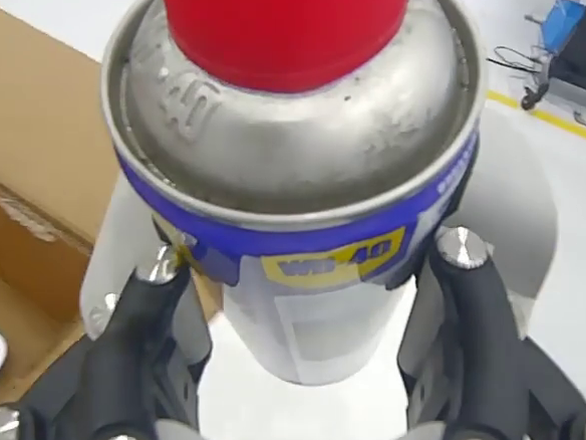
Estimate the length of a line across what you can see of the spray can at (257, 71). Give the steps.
Actual span ≈ 6.4 cm
Edge pixels: (105, 109), (466, 19)
Apparent span = √((466 - 105)² + (109 - 19)²) = 372 px
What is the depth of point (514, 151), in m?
0.106
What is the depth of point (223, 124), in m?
0.070
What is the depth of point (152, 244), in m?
0.100
